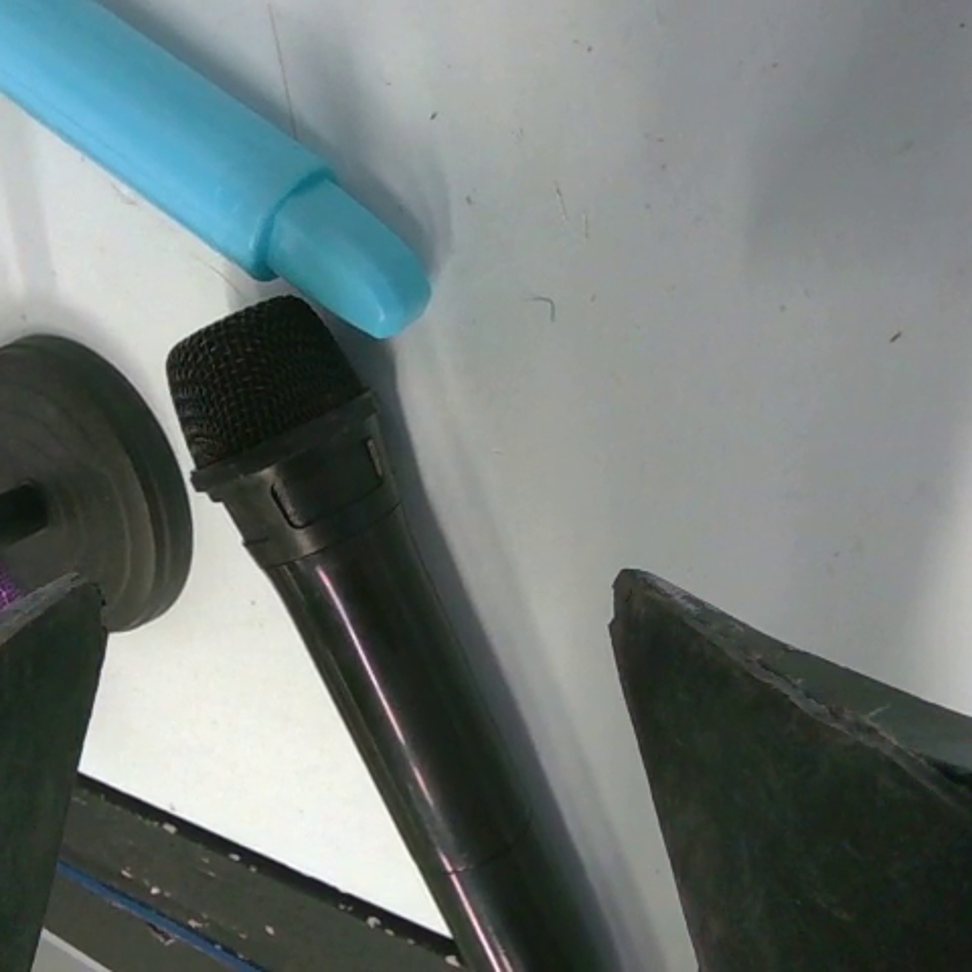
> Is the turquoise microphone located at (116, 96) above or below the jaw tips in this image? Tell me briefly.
The turquoise microphone located at (116, 96) appears above the jaw tips in the image.
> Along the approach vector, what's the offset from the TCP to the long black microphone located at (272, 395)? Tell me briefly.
2.4 in more.
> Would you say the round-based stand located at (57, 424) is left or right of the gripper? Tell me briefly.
left
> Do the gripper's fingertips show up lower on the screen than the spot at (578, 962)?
No.
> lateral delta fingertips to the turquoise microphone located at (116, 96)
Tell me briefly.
Looks like 2.2 in to the left.
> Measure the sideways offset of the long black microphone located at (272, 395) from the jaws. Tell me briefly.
From here, 0.8 in to the left.
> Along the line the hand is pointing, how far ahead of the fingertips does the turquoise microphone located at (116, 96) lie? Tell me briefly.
4.7 in or so.
